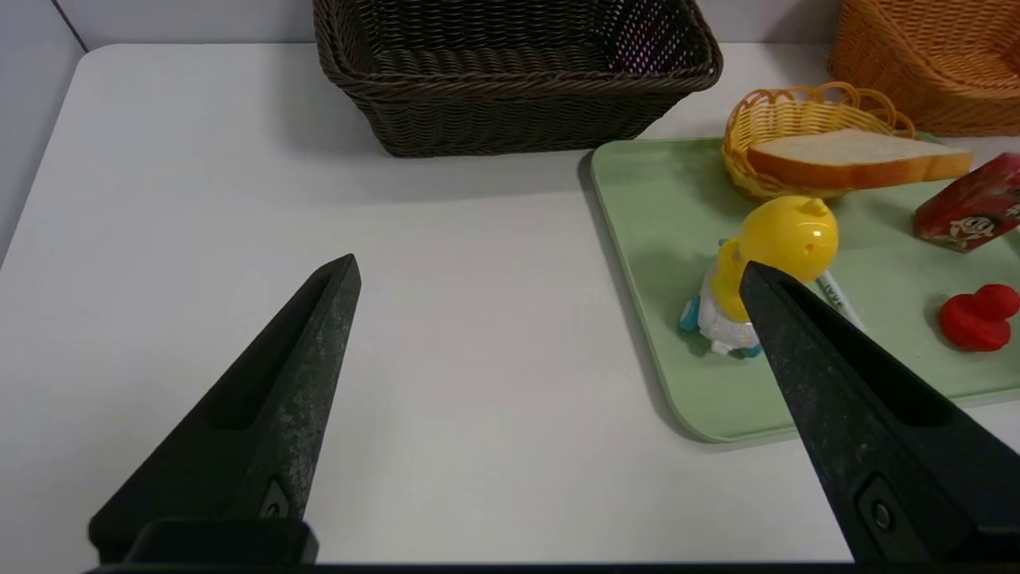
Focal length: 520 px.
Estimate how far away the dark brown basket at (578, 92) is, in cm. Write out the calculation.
Real size ≈ 27.5 cm
Opposite edges: (328, 78), (718, 78)
Apparent size = 718 - 328 = 390 px
Distance from the camera = focal length · real size / apparent size = 520 · 27.5 / 390 = 36.7 cm
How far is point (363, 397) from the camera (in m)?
0.33
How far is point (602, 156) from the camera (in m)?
0.45
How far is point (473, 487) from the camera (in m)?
0.30
